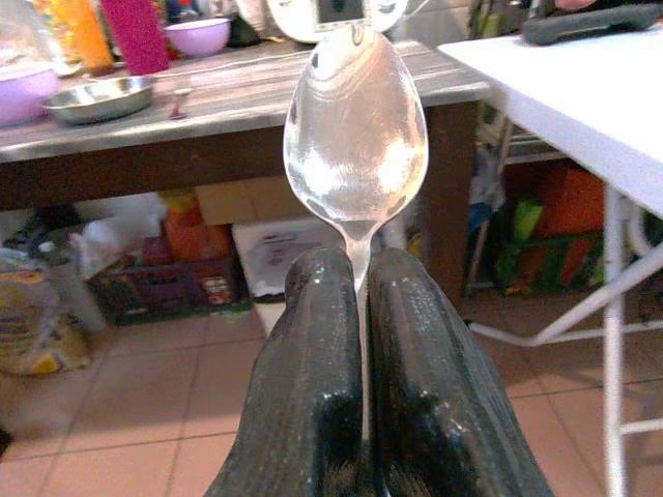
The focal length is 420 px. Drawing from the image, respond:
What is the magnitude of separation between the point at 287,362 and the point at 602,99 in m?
0.48

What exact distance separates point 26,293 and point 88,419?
33.6 centimetres

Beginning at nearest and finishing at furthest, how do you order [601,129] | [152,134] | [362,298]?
[362,298], [601,129], [152,134]

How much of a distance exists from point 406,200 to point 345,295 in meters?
0.05

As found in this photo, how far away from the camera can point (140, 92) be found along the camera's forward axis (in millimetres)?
537

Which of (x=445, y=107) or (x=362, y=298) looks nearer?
(x=362, y=298)

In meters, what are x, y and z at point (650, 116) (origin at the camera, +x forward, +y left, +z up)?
(0.369, -0.282, 0.111)

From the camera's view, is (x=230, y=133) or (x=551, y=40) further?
(x=551, y=40)

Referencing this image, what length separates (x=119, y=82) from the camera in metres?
0.62

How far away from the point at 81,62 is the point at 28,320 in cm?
63.6

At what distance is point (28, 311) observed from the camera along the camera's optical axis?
1027mm

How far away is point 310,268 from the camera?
0.08 metres

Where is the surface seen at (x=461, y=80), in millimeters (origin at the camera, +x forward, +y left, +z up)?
(528, -165, 204)

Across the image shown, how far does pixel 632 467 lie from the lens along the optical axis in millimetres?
800

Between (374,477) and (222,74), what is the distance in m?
0.75

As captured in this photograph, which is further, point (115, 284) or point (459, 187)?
point (115, 284)

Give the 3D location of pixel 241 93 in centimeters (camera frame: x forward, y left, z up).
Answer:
(57.6, 12.3, 20.4)

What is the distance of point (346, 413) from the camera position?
5.7 cm

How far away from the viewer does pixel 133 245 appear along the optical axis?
1213 mm

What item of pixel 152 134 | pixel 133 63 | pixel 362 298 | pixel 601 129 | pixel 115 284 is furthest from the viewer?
pixel 115 284

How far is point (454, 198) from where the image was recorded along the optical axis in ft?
2.03

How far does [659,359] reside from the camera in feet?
3.15

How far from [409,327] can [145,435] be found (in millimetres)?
1069
